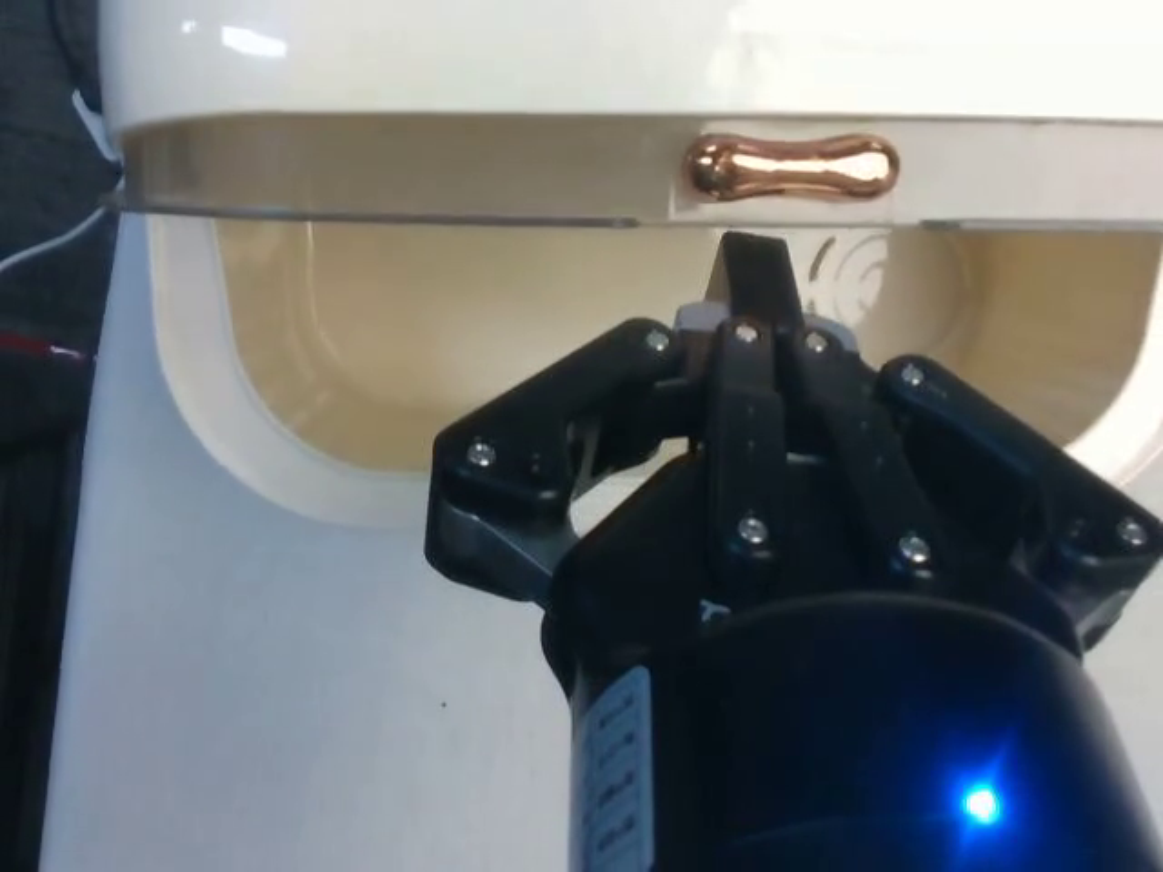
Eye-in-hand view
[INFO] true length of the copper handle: 1.8 inches
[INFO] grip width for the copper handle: 0.4 inches
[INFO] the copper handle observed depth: 9.0 inches
